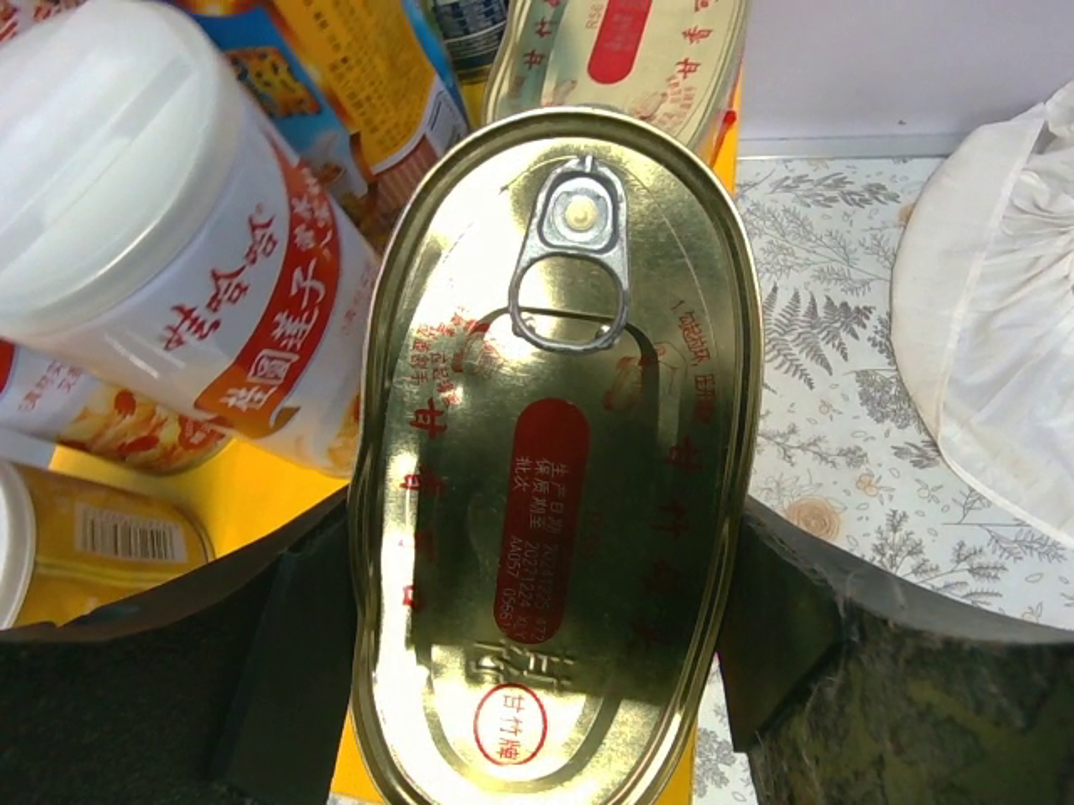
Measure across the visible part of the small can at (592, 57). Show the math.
True size ≈ 7.0 cm
Endpoints: (504, 43), (734, 81)
Apparent size = sqrt((734 - 504)^2 + (81 - 43)^2) = 233 px
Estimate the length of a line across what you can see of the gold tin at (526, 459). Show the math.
True size ≈ 6.8 cm
Endpoints: (363, 441), (745, 485)
Apparent size = sqrt((745 - 363)^2 + (485 - 441)^2) = 385 px
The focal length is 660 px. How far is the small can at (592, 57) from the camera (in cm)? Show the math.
Depth = focal length * true size / apparent size = 660 * 7.0 / 233 = 19.8 cm
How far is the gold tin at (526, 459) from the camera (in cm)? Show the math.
Depth = focal length * true size / apparent size = 660 * 6.8 / 385 = 11.7 cm
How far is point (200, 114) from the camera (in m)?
0.108
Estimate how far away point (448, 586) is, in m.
0.118
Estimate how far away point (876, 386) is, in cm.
52.3
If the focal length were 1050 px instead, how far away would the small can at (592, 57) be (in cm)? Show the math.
Depth = focal length * true size / apparent size = 1050 * 7.0 / 233 = 31.5 cm
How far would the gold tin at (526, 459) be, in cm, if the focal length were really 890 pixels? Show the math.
Depth = focal length * true size / apparent size = 890 * 6.8 / 385 = 15.7 cm
